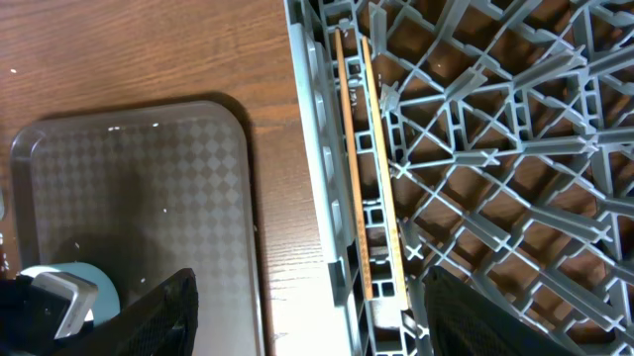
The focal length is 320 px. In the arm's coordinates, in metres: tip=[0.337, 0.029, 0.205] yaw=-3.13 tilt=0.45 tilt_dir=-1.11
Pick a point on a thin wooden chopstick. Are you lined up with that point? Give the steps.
Thin wooden chopstick: pixel (383, 168)
Where the gripper would land: (359, 210)
Error right in the image ~ 0.020 m
Error up in the image ~ 0.037 m
Image right, in the arm's axes = (cos(yaw), sin(yaw)) = (cos(-3.13), sin(-3.13)) = (-1.000, -0.012)
Image up, in the arm's axes = (-sin(yaw), cos(yaw)) = (0.012, -1.000)
Move = error right * image right + error up * image up = 0.020 * (-1.000, -0.012) + 0.037 * (0.012, -1.000) = (-0.020, -0.037) m
New position = tip + move = (0.337, 0.029) + (-0.020, -0.037) = (0.317, -0.008) m
Distance to move = sqrt((-0.020)**2 + (-0.037)**2) = 0.042 m
Lined up (within 0.02 m)? 0.042 >= 0.02, so no
